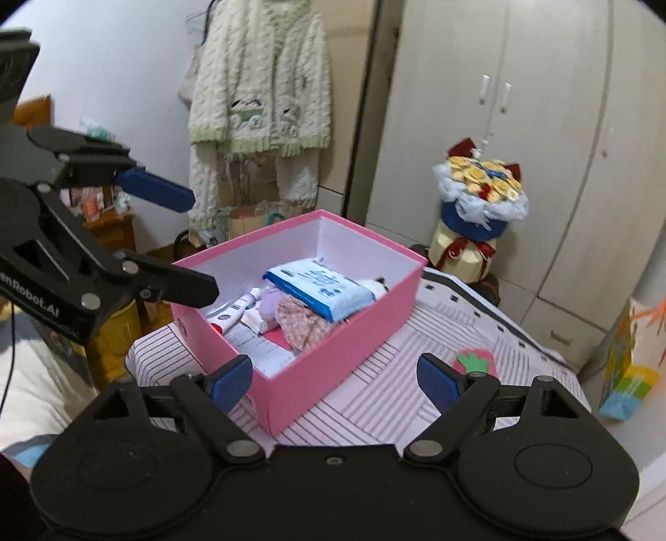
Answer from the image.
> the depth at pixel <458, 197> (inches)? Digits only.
27.9
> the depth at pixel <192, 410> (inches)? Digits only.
2.7
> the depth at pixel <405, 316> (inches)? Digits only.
18.6
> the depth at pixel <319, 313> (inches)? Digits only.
14.2
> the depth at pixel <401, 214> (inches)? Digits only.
43.7
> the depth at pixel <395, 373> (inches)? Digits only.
16.0
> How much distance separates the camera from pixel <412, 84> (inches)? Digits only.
33.9
